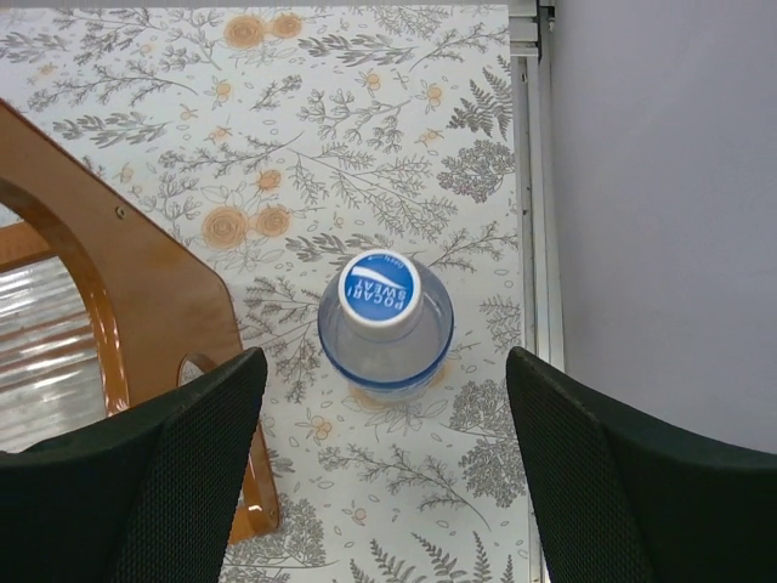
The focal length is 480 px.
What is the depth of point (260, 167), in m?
0.414
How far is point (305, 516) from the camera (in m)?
0.340
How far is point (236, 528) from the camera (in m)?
0.316
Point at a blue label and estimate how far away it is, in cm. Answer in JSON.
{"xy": [379, 284], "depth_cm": 16.6}
